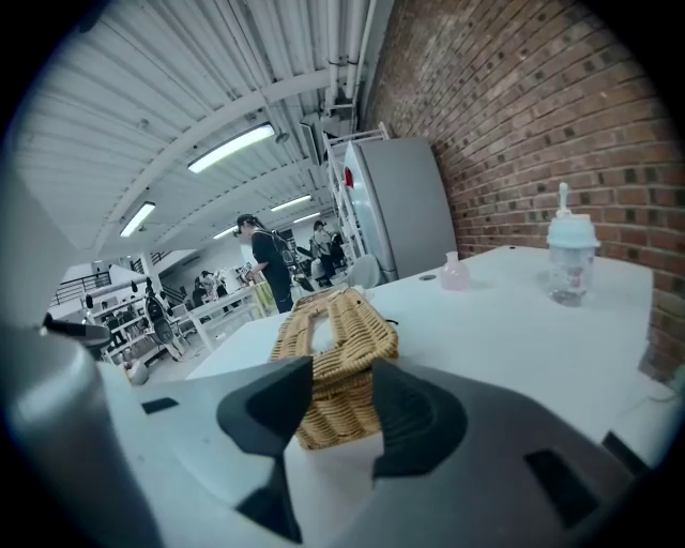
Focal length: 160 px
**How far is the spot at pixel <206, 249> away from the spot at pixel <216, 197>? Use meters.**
2.210

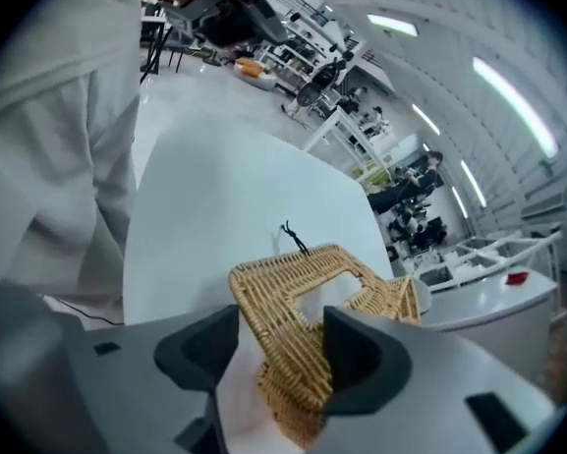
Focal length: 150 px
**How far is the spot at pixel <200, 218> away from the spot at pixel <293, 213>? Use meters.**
0.140

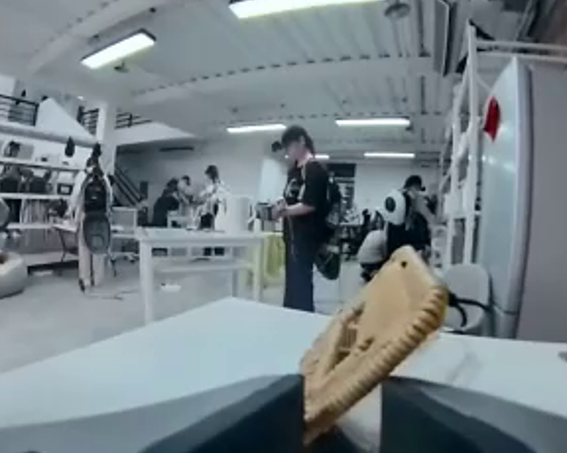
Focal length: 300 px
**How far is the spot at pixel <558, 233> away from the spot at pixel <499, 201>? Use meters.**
0.264

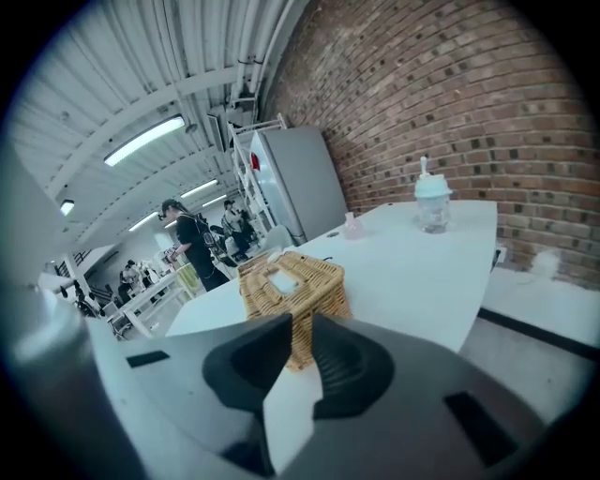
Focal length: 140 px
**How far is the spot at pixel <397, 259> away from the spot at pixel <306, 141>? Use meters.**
1.130

